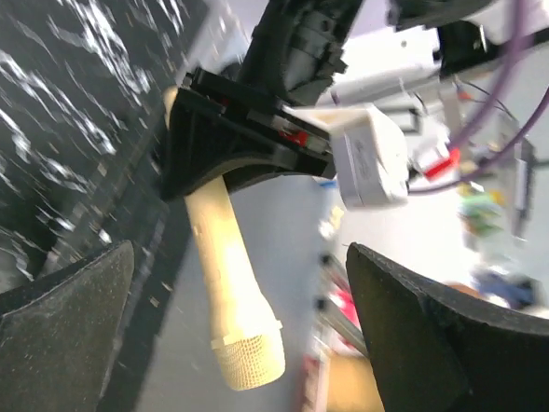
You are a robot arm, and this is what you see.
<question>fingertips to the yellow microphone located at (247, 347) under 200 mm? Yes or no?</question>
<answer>Yes.</answer>
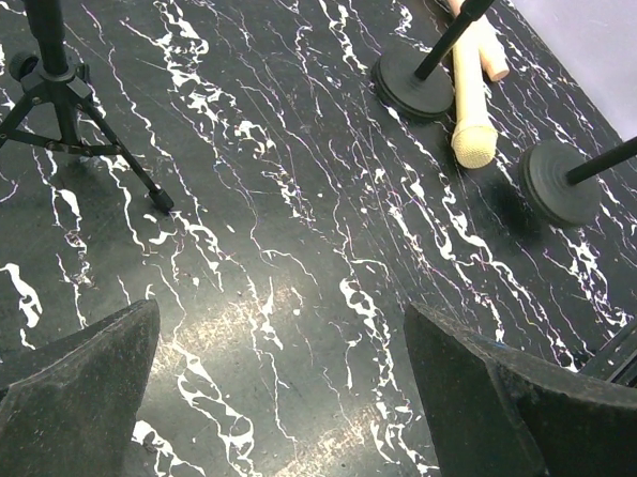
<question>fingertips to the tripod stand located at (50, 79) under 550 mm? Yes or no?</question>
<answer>Yes.</answer>
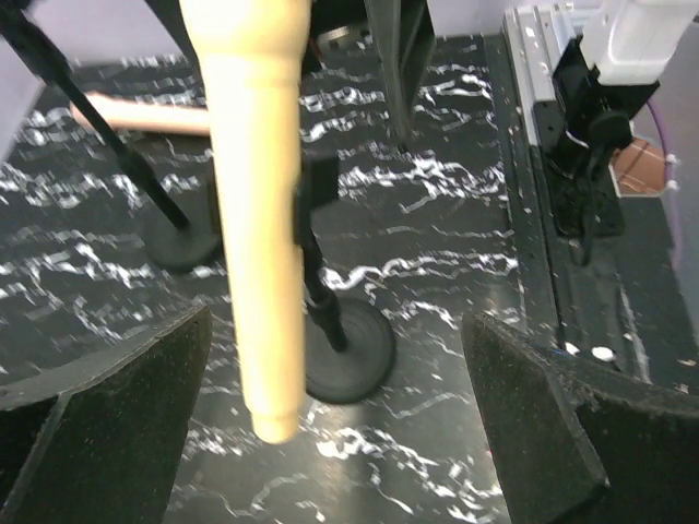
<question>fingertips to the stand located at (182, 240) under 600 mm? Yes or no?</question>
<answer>Yes.</answer>
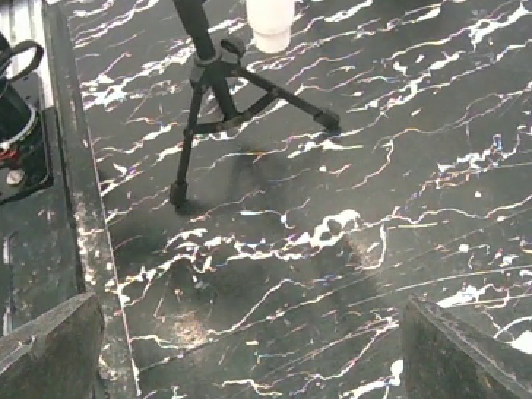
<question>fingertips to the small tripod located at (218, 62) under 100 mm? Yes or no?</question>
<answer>No.</answer>
